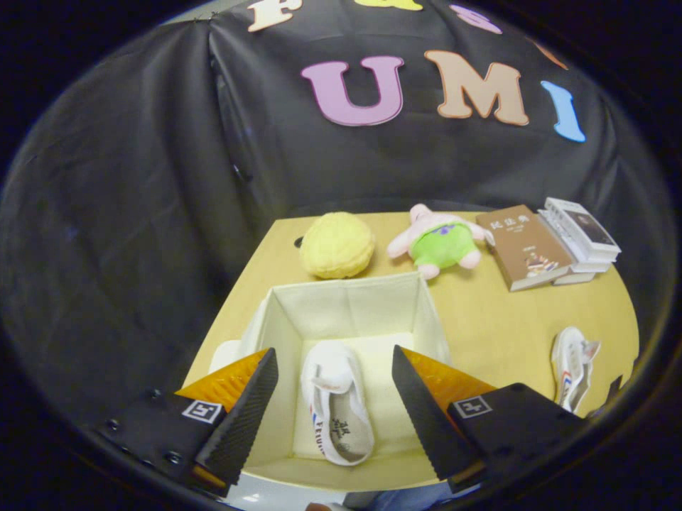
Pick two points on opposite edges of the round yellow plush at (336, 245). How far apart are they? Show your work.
Actual size ≈ 16.1 cm
Opposite edges: (299, 247), (375, 243)
Apparent size = sqrt((375 - 299)^2 + (247 - 243)^2) = 76 px
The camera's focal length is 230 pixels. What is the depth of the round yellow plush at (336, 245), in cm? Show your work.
Distance from the camera = focal length * actual size / apparent size = 230 * 16.1 / 76 = 48.7 cm
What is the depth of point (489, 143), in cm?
55.9
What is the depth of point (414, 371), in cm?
11.0
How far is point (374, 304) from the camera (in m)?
0.30
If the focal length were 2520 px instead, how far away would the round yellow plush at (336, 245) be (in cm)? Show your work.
Distance from the camera = focal length * actual size / apparent size = 2520 * 16.1 / 76 = 533.8 cm
